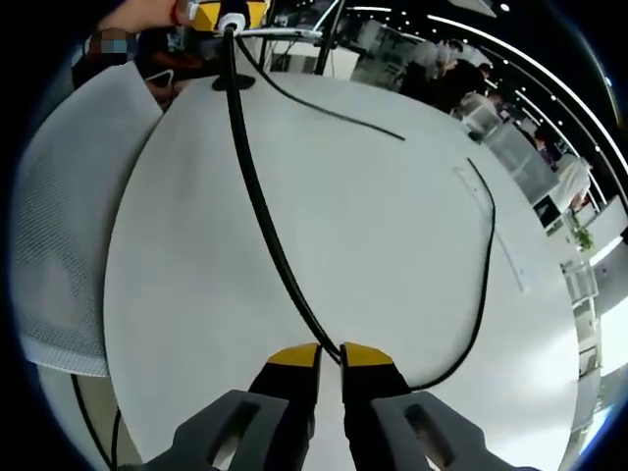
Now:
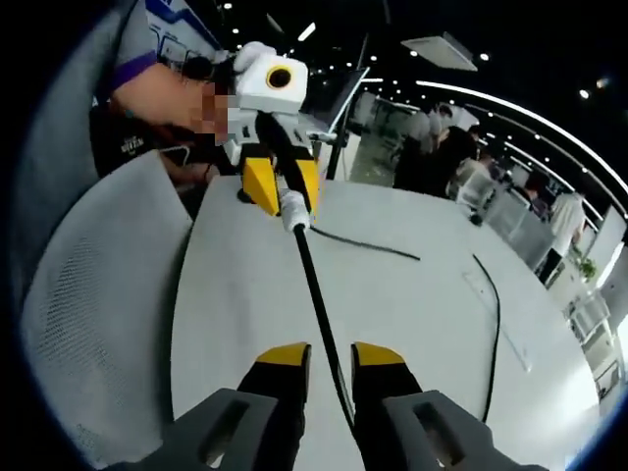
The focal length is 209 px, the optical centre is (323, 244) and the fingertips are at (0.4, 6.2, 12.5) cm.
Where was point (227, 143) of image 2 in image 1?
[186, 6]
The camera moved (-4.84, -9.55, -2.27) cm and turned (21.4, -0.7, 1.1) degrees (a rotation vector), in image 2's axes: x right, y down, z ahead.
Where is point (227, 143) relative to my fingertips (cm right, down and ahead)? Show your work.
In image 1: (186, 6)
Lens distortion: too large to triangulate
Estimated depth ≈ 16.4 cm
Right of the camera ≈ -9.0 cm
Down from the camera ≈ -9.5 cm
Offset = (right, down, depth) - fingertips = (-9.0, -9.5, 16.4) - (0.4, 6.2, 12.5) = (-9.4, -15.7, 3.9) cm
Between the fingers? no
